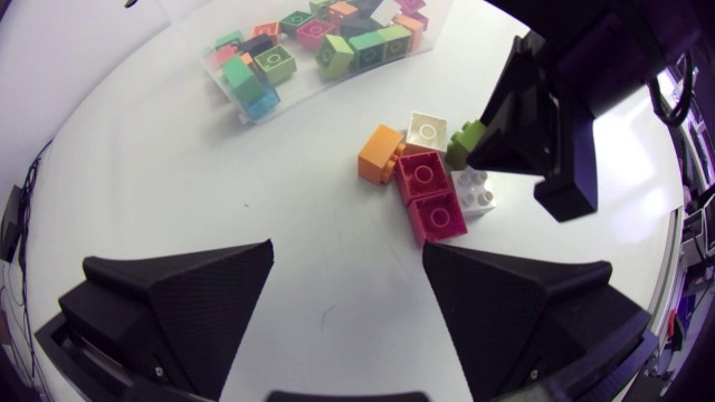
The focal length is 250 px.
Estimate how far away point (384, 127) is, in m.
0.175
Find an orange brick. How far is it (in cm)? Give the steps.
Pixel: (383, 149)
Endpoints: (368, 179), (392, 130)
Span in pixels = sqrt((392 - 368)^2 + (179 - 130)^2) = 55 px
Real span ≈ 3.9 cm
Distance = focal length * real span / span in pixels = 250 * 3.9 / 55 = 17.7 cm
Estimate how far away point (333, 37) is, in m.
0.175
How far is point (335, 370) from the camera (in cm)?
14.1
